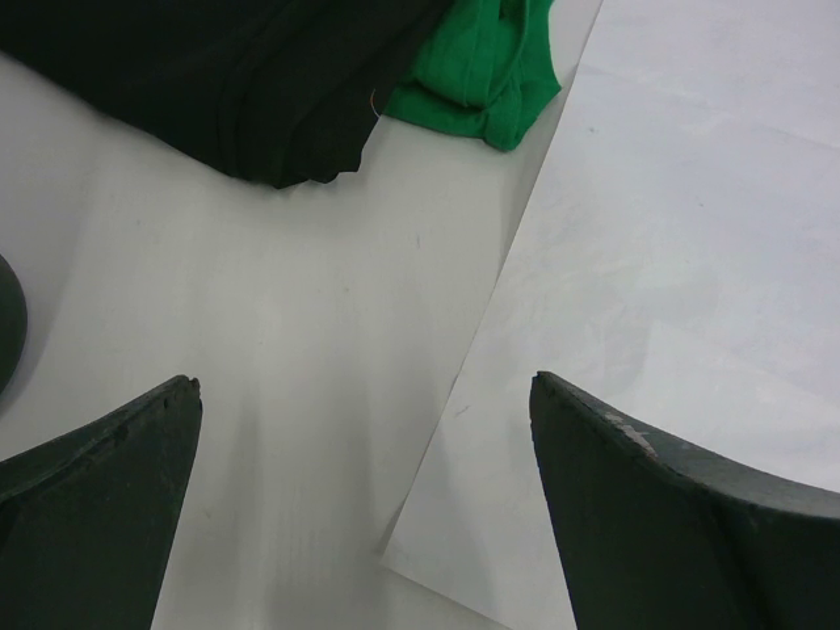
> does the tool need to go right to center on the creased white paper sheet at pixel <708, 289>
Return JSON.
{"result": true}
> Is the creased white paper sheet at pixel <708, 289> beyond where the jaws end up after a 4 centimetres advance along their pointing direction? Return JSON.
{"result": true}
